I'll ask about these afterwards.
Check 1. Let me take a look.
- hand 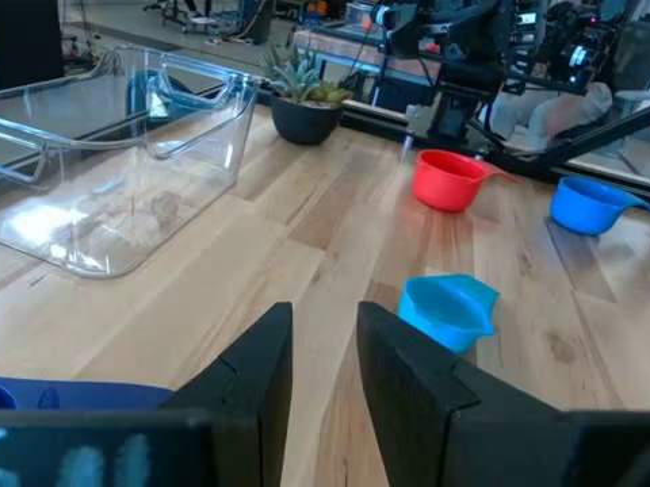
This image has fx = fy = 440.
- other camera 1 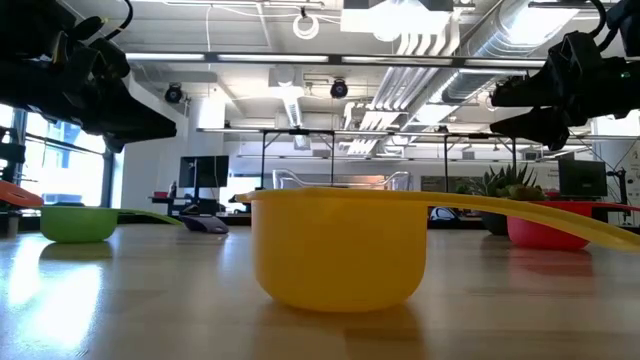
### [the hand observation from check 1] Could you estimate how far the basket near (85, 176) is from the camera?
About 9.9 inches

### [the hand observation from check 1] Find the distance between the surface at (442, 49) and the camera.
About 22.2 inches

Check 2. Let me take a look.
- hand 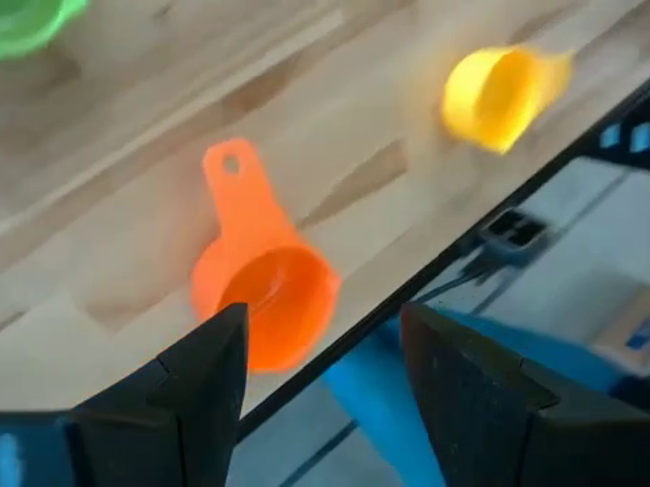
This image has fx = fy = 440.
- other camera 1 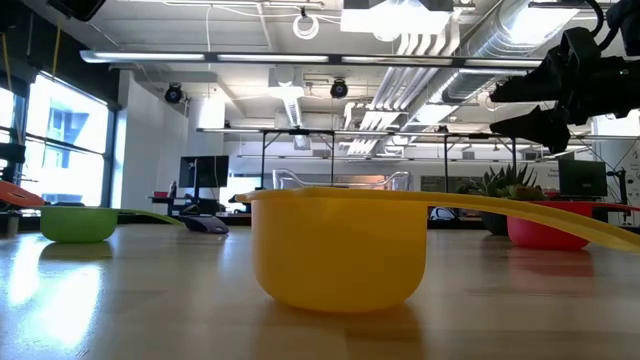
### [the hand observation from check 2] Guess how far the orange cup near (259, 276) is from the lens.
About 11.6 inches

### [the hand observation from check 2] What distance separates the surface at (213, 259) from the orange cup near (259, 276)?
About 1.8 inches

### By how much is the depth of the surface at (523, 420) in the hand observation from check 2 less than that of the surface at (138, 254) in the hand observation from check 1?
10.5 inches

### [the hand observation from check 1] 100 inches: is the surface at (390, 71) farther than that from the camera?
No

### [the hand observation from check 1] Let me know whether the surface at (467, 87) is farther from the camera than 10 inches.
Yes

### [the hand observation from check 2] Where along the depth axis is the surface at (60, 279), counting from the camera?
About 9.2 inches

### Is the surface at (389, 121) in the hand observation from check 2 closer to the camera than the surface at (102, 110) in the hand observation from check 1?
Yes

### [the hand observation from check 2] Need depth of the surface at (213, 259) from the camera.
About 10.1 inches

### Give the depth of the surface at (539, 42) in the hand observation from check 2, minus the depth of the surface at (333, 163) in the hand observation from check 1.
-7.3 inches

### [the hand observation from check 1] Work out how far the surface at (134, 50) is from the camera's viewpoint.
About 19.0 inches

